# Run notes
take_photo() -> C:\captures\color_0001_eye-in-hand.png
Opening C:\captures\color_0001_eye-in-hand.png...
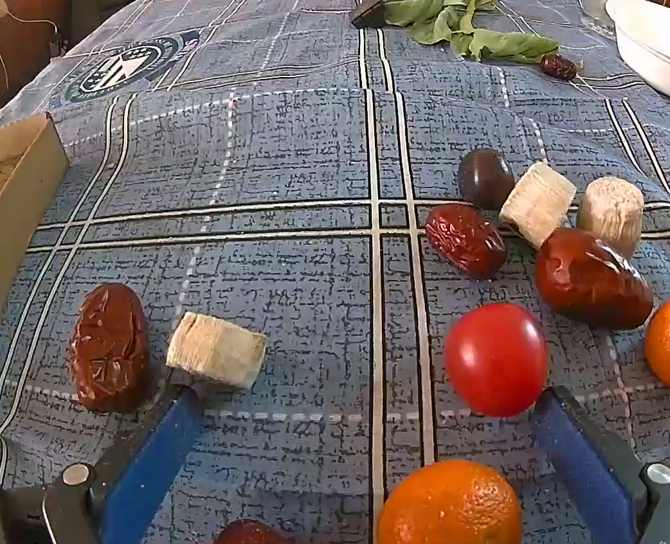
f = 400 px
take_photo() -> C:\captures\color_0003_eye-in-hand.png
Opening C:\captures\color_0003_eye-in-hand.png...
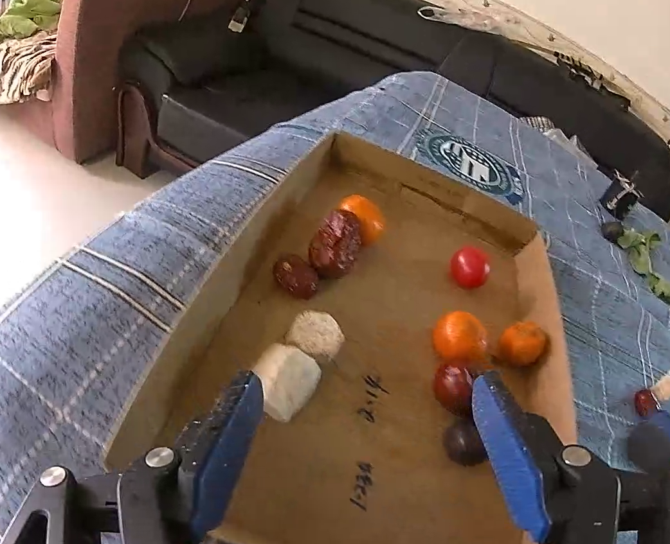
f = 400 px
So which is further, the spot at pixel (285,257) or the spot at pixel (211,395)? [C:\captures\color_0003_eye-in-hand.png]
The spot at pixel (285,257)
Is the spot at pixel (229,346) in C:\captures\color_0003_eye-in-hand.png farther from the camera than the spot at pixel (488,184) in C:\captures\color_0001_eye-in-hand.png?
Yep
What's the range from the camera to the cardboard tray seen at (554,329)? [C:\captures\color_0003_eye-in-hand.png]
24.1 cm
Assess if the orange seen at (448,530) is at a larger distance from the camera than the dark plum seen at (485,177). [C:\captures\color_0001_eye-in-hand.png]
Nope
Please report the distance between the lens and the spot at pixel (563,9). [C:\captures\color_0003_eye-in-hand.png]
111.4 cm
